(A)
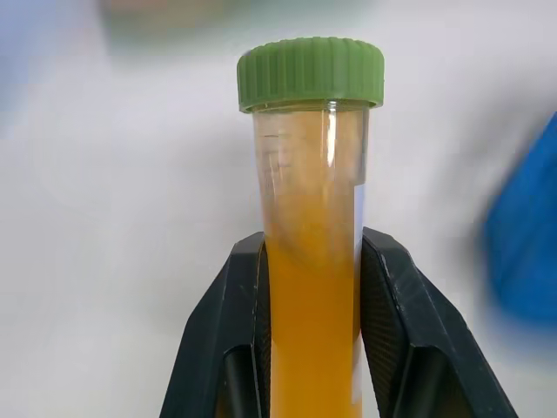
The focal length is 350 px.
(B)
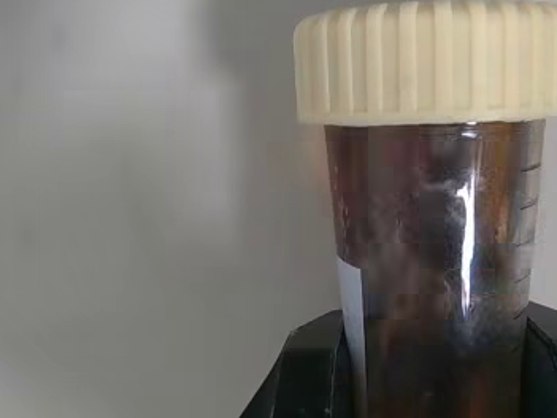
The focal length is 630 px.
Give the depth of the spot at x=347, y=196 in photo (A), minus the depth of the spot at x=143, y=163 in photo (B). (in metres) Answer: -0.034 m
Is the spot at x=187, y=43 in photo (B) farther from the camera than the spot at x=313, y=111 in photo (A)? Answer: yes
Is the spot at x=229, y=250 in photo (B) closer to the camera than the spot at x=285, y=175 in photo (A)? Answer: no
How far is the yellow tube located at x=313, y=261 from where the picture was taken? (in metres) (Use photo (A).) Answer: 0.077 m
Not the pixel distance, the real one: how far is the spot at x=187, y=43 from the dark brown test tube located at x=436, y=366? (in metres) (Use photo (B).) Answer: 0.064 m
